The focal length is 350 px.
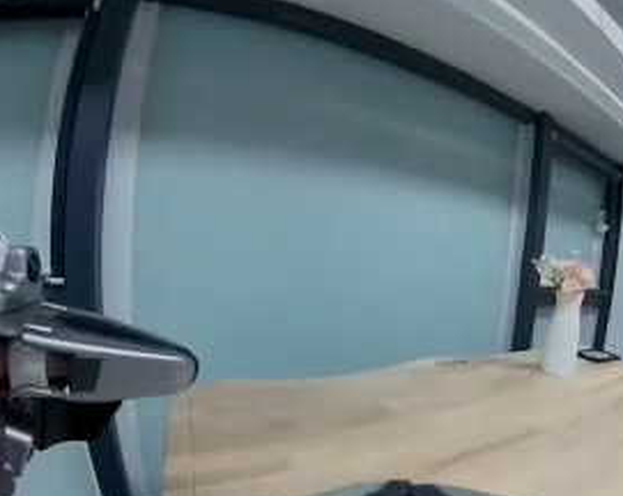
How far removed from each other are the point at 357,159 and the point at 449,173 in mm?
419

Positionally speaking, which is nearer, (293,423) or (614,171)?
(293,423)

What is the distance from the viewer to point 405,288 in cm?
131.2

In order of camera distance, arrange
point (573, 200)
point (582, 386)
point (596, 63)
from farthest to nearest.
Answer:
point (573, 200) → point (596, 63) → point (582, 386)

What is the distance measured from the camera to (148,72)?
1.028m

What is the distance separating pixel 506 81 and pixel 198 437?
1625 millimetres

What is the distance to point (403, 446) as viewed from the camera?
1.481ft

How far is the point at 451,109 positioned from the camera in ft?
4.499

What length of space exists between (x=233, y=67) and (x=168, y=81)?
0.199 m

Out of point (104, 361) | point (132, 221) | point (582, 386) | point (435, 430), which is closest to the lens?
point (104, 361)

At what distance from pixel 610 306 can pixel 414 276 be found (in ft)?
5.501

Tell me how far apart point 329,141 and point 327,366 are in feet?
2.586

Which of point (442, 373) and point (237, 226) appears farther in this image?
point (237, 226)

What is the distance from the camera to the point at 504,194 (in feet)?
4.872

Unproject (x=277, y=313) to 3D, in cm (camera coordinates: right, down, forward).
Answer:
(-11.8, 21.2, 115.5)

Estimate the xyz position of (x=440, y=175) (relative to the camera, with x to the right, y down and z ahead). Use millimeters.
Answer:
(508, -309, 1360)

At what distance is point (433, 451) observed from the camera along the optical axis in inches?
16.94

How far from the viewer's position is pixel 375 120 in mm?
1263

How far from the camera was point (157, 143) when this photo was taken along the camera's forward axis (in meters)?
1.044

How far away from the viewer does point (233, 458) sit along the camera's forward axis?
0.431 metres

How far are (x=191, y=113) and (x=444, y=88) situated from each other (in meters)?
0.974

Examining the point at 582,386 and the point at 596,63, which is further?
the point at 596,63

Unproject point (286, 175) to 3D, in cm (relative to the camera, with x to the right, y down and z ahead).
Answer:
(-8.4, -23.4, 116.6)
